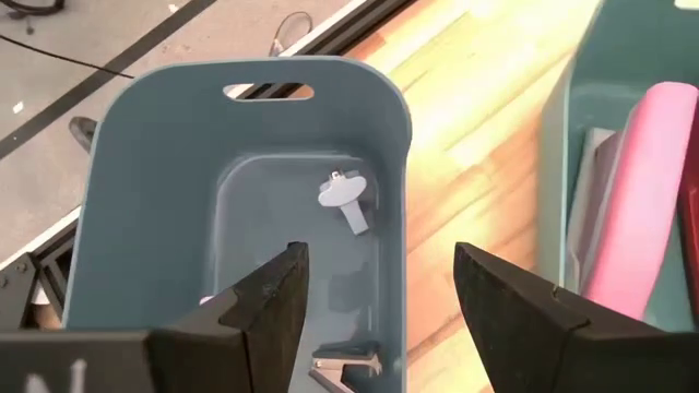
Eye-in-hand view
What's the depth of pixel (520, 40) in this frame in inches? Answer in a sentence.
Pixel (520, 40) appears at a camera distance of 12.5 inches.
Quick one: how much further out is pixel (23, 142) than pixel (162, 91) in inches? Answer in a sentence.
Relative to pixel (162, 91), pixel (23, 142) is further back by 44.1 inches.
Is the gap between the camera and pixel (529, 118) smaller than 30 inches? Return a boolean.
True
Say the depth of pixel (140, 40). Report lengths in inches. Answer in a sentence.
The photo places pixel (140, 40) at a depth of 53.5 inches.
